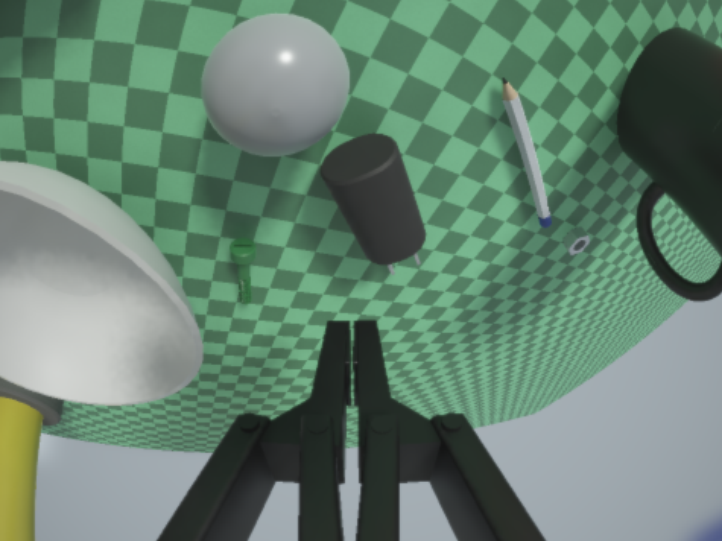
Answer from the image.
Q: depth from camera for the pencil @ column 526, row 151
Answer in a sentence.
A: Seen from the camera, the pencil @ column 526, row 151 lies at a depth of 13.2 cm.
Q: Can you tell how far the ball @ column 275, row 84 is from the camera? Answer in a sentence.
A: From the lens, the ball @ column 275, row 84 is about 6.6 cm away.
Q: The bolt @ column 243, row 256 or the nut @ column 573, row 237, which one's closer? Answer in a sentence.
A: Weighing the nut @ column 573, row 237 against the bolt @ column 243, row 256 for camera distance, the nearer is the bolt.
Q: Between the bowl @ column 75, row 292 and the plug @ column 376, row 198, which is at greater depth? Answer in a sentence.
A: As for the bowl @ column 75, row 292 and the plug @ column 376, row 198, the farther away is the bowl.
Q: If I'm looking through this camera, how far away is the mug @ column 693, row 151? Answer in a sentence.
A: The mug @ column 693, row 151 is at a depth of 9.1 cm.
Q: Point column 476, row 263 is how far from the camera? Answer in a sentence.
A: Relative to the camera, point column 476, row 263 sits at a depth of 19.7 cm.
